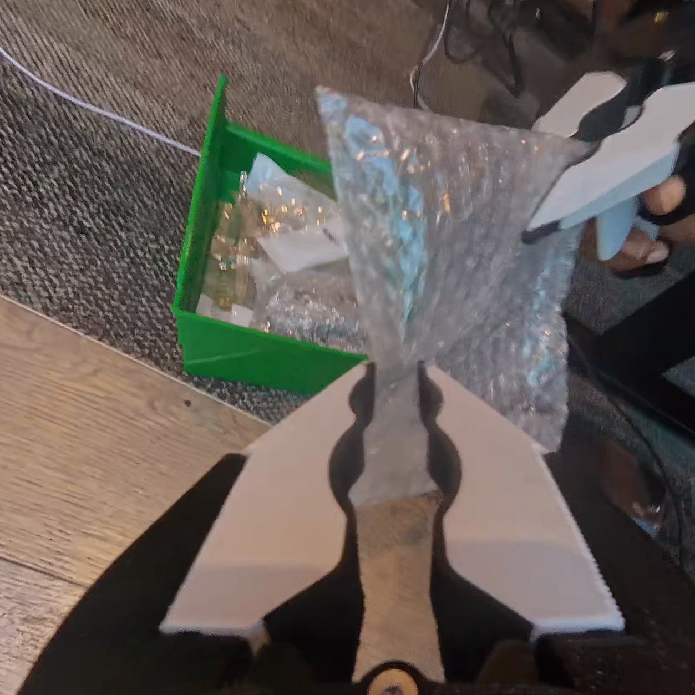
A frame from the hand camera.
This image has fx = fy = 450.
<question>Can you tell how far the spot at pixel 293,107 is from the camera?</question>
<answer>approximately 68.5 centimeters</answer>
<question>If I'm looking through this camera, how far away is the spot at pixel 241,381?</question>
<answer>approximately 42.7 centimeters</answer>
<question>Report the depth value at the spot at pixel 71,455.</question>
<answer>approximately 35.0 centimeters</answer>
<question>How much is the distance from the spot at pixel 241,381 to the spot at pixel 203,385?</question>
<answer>approximately 3.2 centimeters</answer>
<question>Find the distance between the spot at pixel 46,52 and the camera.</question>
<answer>approximately 56.8 centimeters</answer>
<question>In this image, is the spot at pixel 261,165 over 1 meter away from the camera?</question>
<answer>no</answer>
